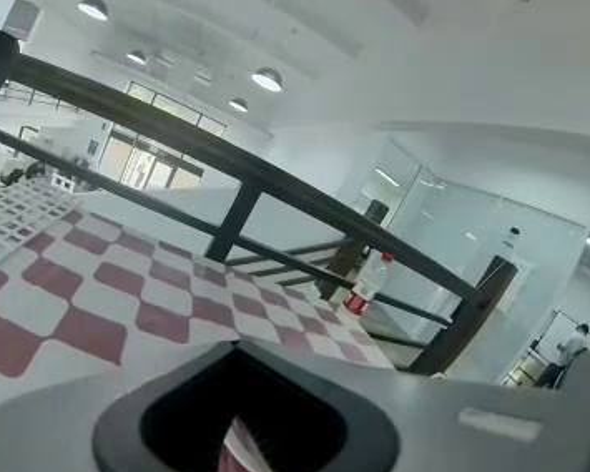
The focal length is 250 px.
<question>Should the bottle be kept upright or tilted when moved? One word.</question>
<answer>Upright</answer>
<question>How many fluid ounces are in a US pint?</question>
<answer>16 fluid ounces</answer>
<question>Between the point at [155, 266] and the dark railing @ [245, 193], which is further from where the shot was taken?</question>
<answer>The dark railing @ [245, 193].</answer>
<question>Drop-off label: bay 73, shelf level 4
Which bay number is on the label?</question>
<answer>Bay 73</answer>
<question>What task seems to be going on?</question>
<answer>A gripper seems to be working over a checkered tabletop, perhaps to pick something up.</answer>
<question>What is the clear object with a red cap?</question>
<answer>A plastic bottle</answer>
